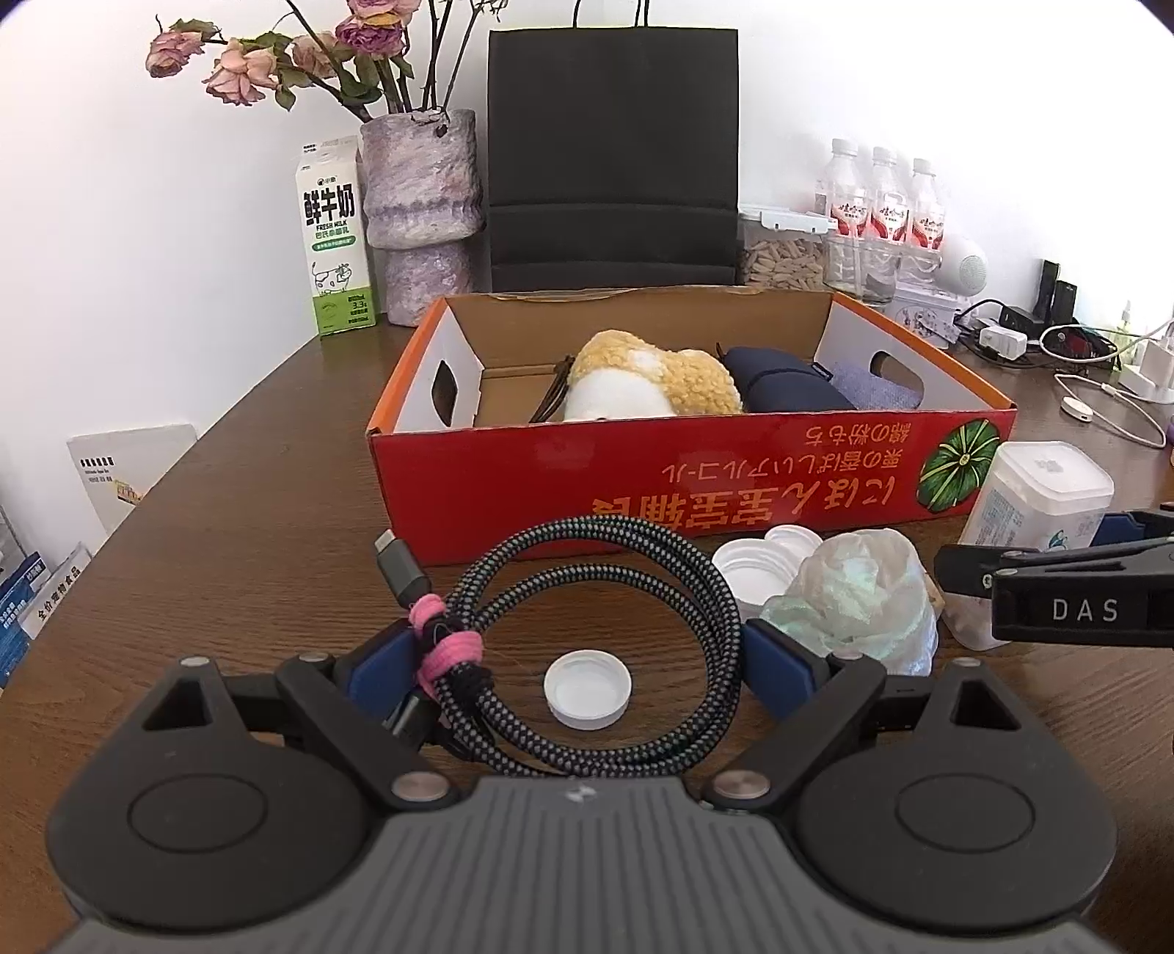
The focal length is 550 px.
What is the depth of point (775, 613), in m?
0.167
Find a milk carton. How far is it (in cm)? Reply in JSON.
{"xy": [328, 173], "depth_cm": 48.1}
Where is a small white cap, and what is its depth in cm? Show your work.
Pixel: (588, 684)
Edges: (544, 690), (631, 690)
Apparent size = 631 - 544 = 87 px
Physical size ~ 3.0 cm
Depth = focal length * physical size / apparent size = 550 * 3.0 / 87 = 19.0 cm
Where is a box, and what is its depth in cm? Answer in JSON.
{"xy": [470, 475], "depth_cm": 21.6}
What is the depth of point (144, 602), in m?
0.220
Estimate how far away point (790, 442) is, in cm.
22.3
